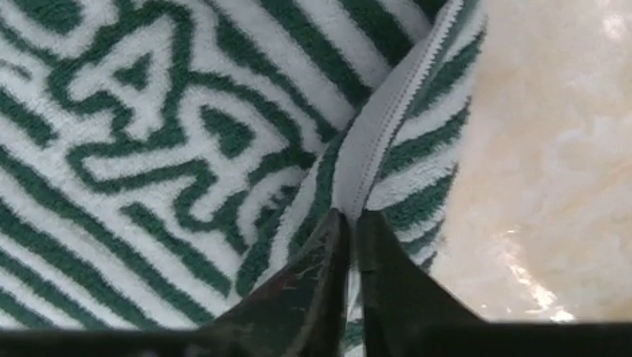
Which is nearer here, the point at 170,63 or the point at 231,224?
the point at 170,63

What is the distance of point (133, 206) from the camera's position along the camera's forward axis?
196 millimetres

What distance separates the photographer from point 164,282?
21.0cm

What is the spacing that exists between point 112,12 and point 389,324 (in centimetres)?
12.6

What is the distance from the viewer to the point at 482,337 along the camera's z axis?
0.110 ft

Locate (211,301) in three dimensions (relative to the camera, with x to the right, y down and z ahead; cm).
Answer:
(-3.6, 4.3, 21.3)

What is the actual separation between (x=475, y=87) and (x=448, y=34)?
23 millimetres

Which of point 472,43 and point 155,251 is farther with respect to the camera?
point 155,251

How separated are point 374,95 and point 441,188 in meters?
0.039

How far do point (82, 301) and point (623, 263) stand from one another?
190 mm

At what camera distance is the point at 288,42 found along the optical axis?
0.163 m

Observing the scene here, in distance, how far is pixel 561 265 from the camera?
0.646 ft

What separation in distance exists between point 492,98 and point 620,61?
0.125ft

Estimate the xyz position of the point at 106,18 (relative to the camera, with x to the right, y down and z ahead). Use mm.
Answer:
(-57, -45, 164)

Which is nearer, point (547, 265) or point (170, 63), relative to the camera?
point (170, 63)

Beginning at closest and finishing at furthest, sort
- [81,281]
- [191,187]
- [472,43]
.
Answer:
[472,43]
[191,187]
[81,281]

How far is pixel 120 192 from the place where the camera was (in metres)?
0.193

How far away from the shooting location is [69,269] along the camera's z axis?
8.27 inches

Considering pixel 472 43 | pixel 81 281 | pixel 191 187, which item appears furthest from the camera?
pixel 81 281

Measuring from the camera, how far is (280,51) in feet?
0.542

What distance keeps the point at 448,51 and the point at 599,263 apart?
0.098 metres

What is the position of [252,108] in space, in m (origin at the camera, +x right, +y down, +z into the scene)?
(-0.019, -0.021, 0.175)

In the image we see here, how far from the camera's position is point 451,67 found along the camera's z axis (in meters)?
0.160
